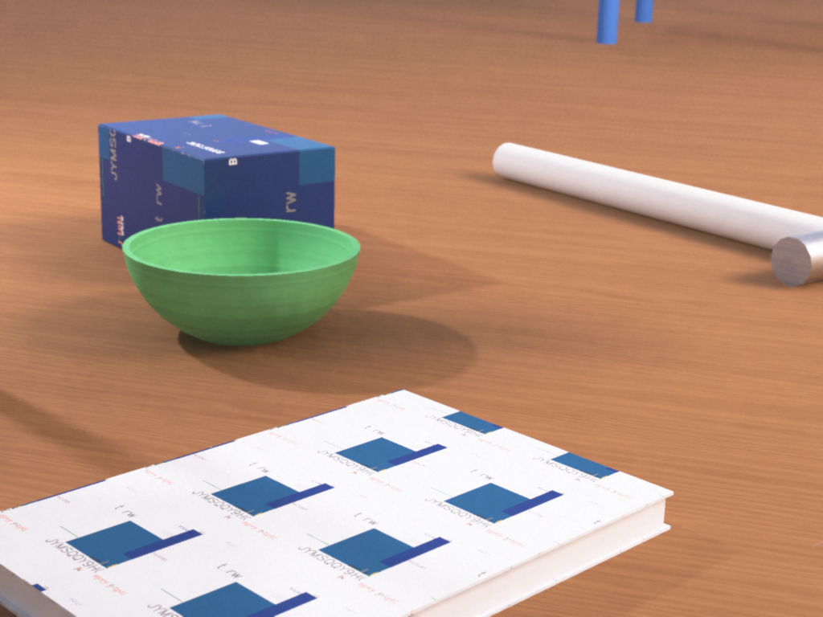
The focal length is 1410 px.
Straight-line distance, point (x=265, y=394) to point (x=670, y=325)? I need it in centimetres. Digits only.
21.4
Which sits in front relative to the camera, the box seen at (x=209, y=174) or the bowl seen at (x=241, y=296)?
bowl
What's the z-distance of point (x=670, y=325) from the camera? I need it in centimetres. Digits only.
67.4
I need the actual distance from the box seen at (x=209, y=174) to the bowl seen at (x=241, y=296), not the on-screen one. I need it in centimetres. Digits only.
12.3
